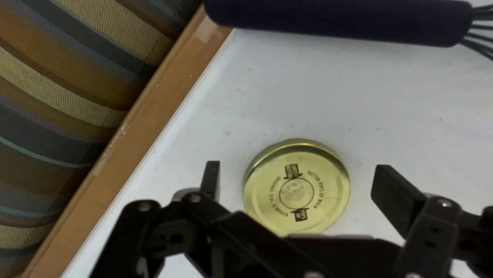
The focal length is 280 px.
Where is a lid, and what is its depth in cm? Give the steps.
Pixel: (297, 178)
Opposite edges: (243, 191), (349, 182)
Size in the image = sqrt((349 - 243)^2 + (191 - 182)^2) = 106 px
True size ≈ 6.4 cm
Distance from the camera = focal length * true size / size in the image = 280 * 6.4 / 106 = 16.9 cm
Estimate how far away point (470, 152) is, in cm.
17.9
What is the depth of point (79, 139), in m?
0.211
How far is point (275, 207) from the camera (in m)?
0.173
